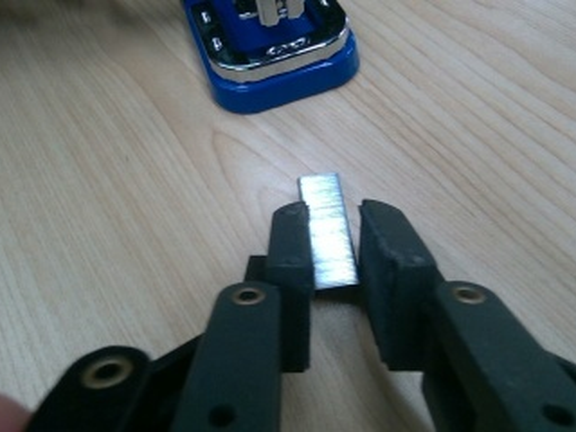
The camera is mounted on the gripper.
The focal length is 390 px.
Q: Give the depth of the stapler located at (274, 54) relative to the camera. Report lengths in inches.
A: Approximately 5.2 inches.
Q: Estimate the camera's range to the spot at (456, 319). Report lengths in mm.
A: About 59 millimeters from the camera.
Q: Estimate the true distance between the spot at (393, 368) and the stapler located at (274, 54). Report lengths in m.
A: Roughly 0.106 meters.
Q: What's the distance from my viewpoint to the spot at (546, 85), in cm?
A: About 13.8 centimeters from the camera.
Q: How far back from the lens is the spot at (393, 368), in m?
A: The depth is 0.074 meters.
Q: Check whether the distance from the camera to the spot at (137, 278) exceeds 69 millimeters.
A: yep
